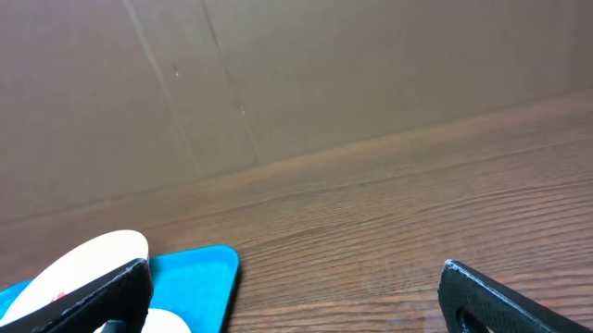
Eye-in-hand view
Query: What advance is still needed to bring the fingertips level with the tray at x=200, y=272 (m)? Just the number.
Result: 0.223
Query: Which way should the end effector shift to line up with the tray at x=200, y=272, left or right?
Result: left
